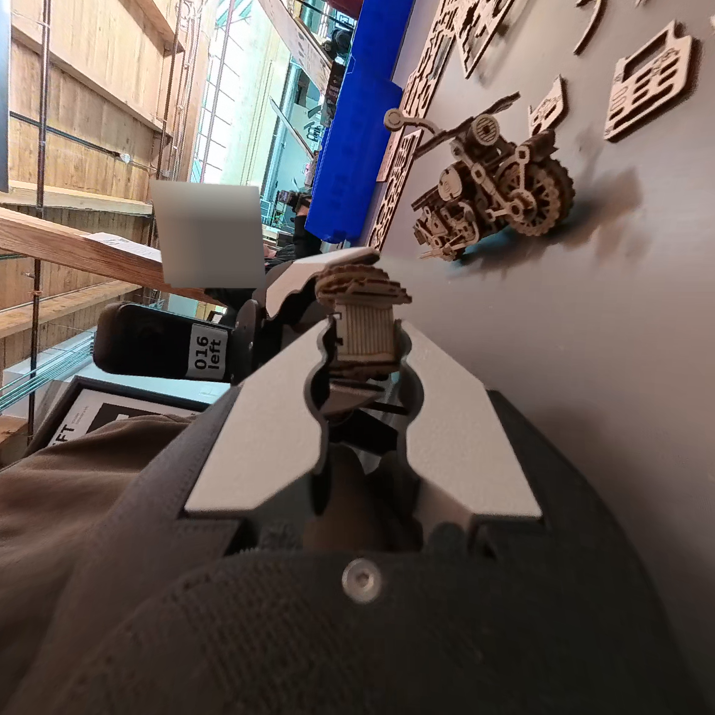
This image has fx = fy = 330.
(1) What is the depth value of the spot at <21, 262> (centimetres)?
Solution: roughly 334.3 centimetres
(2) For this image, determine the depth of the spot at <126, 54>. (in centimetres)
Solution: roughly 403.1 centimetres
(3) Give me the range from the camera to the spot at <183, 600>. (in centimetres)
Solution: roughly 4.9 centimetres
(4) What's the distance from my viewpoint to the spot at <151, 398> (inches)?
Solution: roughly 30.9 inches
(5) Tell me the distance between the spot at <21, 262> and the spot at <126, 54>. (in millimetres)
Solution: roughly 2846 millimetres
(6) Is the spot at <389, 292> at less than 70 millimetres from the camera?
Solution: no
